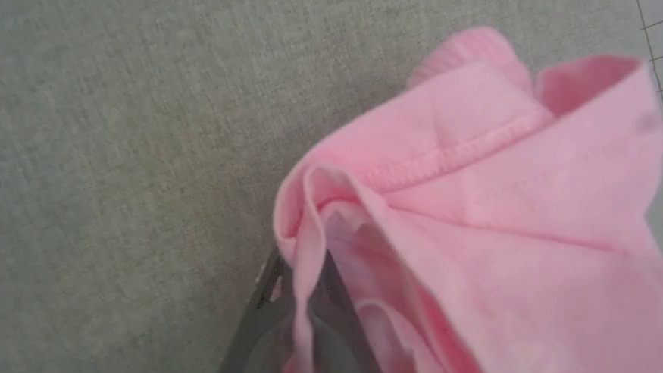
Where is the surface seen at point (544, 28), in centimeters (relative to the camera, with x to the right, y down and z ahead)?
(8.8, -6.5, 17.1)

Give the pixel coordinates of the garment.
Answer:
[505,196]

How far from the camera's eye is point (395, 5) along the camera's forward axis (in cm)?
13.6

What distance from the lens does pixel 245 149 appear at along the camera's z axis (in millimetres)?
109

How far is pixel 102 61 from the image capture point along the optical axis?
95 mm

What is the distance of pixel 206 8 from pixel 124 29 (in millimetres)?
24

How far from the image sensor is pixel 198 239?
0.10 metres

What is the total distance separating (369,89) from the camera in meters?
0.13

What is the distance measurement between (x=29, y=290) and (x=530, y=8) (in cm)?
20.3

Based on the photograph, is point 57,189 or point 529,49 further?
point 529,49

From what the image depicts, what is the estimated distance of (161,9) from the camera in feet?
0.34

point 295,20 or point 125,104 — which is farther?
point 295,20

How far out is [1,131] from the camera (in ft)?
0.28

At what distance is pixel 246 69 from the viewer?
11.1cm

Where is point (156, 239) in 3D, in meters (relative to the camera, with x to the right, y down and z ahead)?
(-0.048, 0.014, 0.097)

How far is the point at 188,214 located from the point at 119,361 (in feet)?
0.14

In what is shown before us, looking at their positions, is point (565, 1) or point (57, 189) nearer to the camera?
point (57, 189)
